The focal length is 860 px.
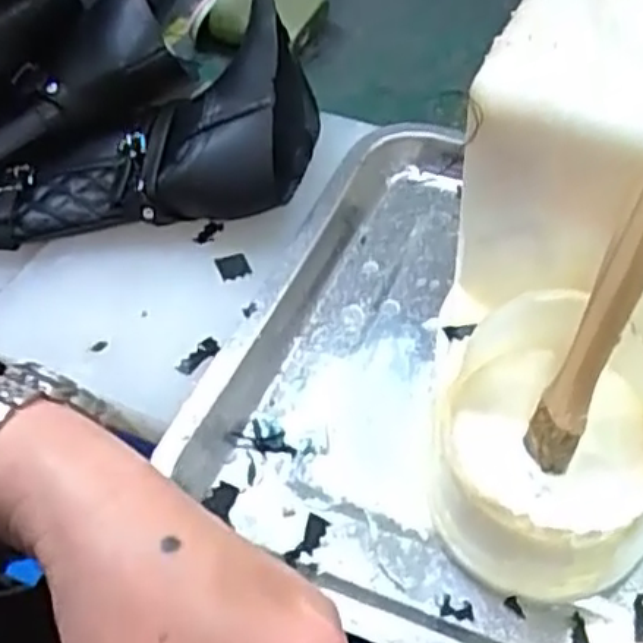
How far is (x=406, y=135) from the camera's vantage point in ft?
1.665

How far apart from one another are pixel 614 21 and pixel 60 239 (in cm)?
31.2

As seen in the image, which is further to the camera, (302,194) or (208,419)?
(302,194)

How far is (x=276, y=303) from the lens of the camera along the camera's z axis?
17.00 inches

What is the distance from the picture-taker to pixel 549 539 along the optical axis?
0.310 m

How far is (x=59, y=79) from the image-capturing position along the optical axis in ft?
1.605

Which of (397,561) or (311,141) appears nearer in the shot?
(397,561)

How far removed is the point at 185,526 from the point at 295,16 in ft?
1.738

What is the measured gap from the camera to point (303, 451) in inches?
15.58

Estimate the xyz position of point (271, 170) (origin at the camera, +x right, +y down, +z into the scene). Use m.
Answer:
(-0.028, -0.085, 0.480)

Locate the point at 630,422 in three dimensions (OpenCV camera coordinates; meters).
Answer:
(0.124, 0.040, 0.346)

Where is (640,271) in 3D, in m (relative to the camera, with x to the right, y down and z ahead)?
(0.105, -0.016, 0.279)

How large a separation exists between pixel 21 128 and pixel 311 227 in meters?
0.176

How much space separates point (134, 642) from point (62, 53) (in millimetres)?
374

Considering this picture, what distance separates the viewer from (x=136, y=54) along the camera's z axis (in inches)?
19.11

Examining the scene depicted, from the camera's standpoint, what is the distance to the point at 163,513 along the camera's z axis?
0.776 ft

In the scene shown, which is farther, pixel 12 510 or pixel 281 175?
pixel 281 175

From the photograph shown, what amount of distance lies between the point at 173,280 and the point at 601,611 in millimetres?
264

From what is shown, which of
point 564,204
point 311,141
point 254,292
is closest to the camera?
point 564,204

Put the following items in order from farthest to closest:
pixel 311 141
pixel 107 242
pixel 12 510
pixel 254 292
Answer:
pixel 311 141 → pixel 107 242 → pixel 254 292 → pixel 12 510

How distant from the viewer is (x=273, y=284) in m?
0.437

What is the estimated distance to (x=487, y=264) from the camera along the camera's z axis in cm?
36.4

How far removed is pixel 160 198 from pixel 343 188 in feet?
0.329
